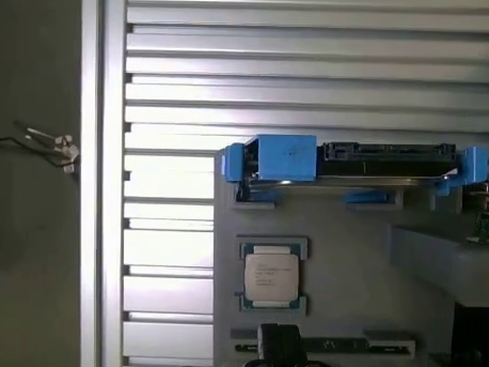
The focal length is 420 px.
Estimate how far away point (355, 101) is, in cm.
34.3
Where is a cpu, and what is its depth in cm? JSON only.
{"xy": [271, 274], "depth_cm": 33.3}
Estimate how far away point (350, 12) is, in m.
0.338
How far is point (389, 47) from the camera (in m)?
0.339
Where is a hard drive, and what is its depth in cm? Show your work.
Pixel: (360, 162)
Opposite edges: (318, 159), (456, 159)
Size in the image = 456 − 318 = 138 px
Physical size ≈ 6.3 cm
Distance from the camera = focal length × physical size / size in the image = 420 × 6.3 / 138 = 19.2 cm
